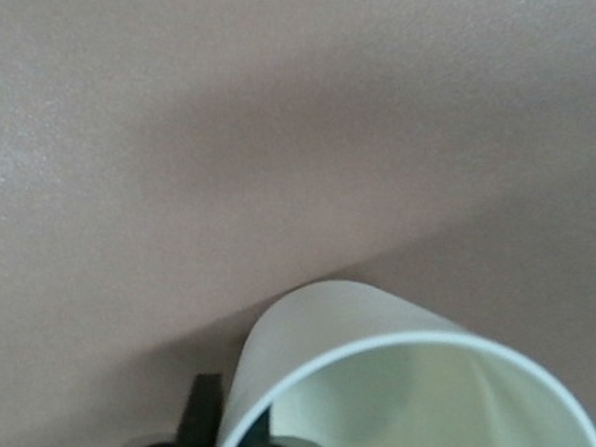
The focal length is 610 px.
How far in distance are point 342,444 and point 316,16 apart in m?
0.132

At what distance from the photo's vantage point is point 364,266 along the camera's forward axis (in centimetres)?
18.8

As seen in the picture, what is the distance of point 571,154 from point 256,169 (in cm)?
9.7

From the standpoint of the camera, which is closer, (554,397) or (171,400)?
(554,397)

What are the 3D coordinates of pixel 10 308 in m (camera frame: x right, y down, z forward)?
(-0.085, 0.025, 0.177)

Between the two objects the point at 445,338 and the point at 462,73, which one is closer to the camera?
the point at 445,338

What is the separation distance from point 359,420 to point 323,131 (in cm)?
9.1

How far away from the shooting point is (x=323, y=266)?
187 mm

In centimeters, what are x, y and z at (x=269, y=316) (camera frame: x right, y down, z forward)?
(-0.8, 2.7, 17.7)

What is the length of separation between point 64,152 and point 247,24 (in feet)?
0.211

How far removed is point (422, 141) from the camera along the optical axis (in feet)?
0.608

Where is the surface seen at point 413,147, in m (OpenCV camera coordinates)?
(0.034, -0.023, 0.185)

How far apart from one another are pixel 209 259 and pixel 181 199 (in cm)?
2.0

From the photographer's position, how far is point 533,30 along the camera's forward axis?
185mm

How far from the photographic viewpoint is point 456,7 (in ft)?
0.594

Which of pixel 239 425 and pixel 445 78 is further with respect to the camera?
pixel 445 78

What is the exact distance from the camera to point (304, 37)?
0.580ft

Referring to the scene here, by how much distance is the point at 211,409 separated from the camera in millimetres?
143

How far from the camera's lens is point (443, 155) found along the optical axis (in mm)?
187

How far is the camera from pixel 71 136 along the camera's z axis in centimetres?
17.2

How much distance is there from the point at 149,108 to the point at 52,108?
0.027 meters
